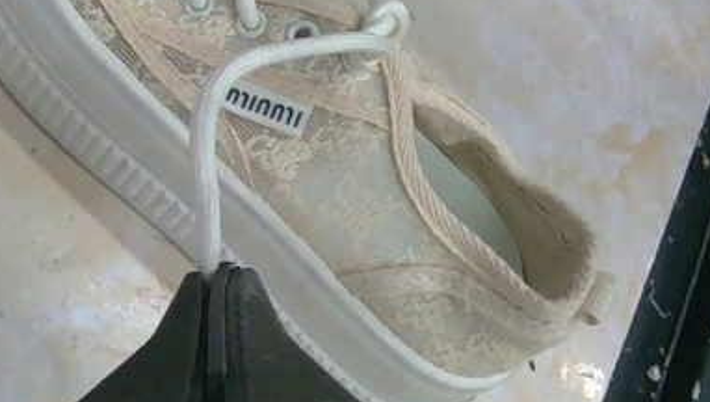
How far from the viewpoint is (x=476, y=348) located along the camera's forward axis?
0.240 meters

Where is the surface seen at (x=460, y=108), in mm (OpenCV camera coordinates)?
(29, -26, 237)

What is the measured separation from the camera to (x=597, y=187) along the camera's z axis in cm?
38.4

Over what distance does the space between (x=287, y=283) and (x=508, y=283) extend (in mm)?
59

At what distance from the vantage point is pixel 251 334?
0.359ft

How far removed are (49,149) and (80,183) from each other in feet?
0.047

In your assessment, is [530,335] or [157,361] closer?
[157,361]

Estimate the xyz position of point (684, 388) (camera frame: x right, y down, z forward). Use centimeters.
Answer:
(14.1, 8.1, 37.9)

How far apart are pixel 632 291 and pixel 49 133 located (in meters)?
0.261

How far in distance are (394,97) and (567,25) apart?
22.1 cm

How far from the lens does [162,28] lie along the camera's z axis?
21.6 centimetres

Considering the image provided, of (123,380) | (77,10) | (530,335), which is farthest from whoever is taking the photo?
(530,335)

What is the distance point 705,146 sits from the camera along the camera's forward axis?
459 millimetres

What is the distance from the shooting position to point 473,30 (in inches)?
14.56

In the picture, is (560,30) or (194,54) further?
(560,30)

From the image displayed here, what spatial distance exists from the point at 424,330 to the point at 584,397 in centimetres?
13.2

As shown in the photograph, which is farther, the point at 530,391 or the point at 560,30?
the point at 560,30

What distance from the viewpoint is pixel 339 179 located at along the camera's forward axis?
21.9cm

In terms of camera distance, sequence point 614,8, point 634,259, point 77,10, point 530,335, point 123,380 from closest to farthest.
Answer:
point 123,380 → point 77,10 → point 530,335 → point 634,259 → point 614,8

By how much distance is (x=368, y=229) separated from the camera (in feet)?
0.728

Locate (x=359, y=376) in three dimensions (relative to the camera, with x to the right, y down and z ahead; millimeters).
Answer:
(0, 51, 240)

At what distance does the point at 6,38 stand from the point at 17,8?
0.036 feet

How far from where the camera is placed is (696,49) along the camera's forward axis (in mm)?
471
